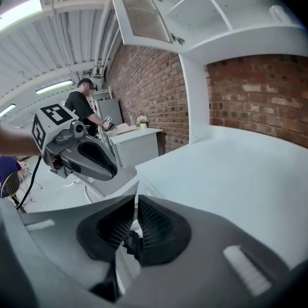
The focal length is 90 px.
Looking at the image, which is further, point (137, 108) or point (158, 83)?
point (137, 108)

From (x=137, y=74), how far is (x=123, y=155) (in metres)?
1.226

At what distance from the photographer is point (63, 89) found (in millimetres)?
2064

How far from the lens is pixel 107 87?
255.8 cm

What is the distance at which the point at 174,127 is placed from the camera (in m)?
0.983

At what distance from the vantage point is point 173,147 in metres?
1.107

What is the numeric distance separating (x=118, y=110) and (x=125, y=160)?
66.62 inches

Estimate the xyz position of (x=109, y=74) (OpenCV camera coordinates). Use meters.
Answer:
(-1.182, -2.321, 1.914)

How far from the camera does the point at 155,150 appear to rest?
1.176m

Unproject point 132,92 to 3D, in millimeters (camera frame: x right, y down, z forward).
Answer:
(-360, -1115, 1410)

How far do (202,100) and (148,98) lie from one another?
0.857 meters

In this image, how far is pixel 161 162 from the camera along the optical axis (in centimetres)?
40.1

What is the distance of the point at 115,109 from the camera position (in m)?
2.002

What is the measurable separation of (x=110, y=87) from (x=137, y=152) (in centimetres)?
258.5

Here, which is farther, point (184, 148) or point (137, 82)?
point (137, 82)

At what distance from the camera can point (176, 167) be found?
36.4 centimetres

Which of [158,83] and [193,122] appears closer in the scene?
[193,122]
